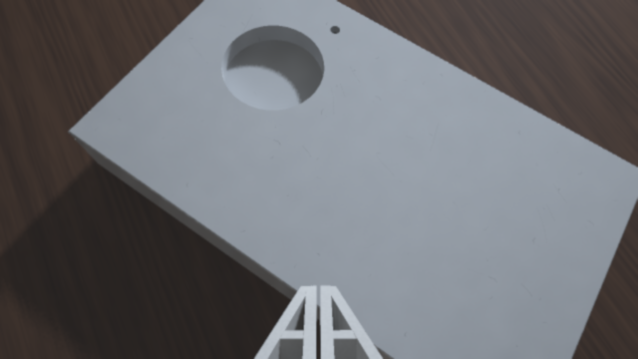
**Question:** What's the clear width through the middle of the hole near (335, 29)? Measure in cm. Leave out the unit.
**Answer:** 0.4

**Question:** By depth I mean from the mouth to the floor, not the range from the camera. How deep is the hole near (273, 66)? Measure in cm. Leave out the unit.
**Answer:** 0.9

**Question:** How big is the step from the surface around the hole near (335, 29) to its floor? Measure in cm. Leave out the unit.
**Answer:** 0.4

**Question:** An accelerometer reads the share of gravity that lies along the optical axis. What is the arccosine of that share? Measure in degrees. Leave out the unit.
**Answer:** 23

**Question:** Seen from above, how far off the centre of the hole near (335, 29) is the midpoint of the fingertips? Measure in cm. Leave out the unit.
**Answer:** 11.5

